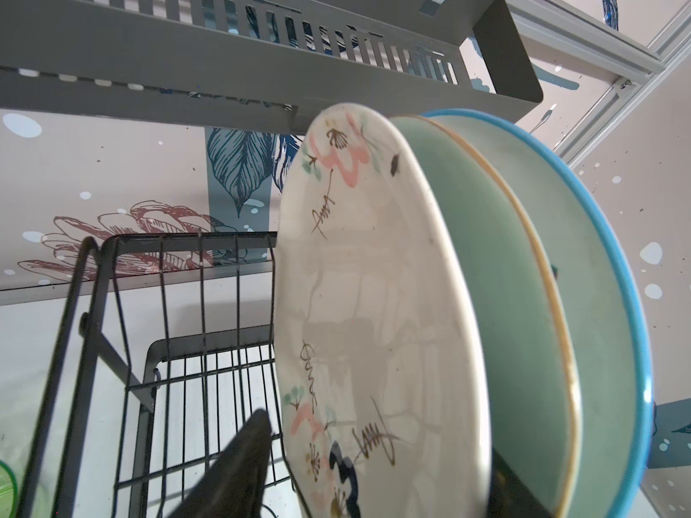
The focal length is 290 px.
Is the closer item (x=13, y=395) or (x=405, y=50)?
(x=405, y=50)

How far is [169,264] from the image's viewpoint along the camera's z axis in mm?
465

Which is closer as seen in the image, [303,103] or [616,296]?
[616,296]

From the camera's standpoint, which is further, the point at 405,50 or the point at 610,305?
the point at 405,50

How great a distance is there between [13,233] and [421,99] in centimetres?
46.8

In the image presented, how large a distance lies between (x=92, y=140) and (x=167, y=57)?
0.254m

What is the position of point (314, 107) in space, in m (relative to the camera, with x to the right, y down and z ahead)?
(-0.019, -0.088, 0.179)

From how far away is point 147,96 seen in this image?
0.520 feet

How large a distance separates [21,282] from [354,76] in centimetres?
50.4

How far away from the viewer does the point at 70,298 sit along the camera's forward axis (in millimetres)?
140

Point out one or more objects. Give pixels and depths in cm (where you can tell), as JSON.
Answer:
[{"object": "mint plate", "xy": [493, 278]}, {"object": "blue-rimmed plate", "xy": [616, 314], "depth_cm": 7.6}, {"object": "cream floral plate", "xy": [369, 291]}]

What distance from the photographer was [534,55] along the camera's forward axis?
1.304ft

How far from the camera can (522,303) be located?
0.075 m

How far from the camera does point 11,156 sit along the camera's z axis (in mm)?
294

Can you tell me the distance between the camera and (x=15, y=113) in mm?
270

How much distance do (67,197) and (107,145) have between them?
8.3 cm

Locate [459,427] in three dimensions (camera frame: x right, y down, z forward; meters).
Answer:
(0.026, 0.036, 0.067)

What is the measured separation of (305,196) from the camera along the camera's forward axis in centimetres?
17.8
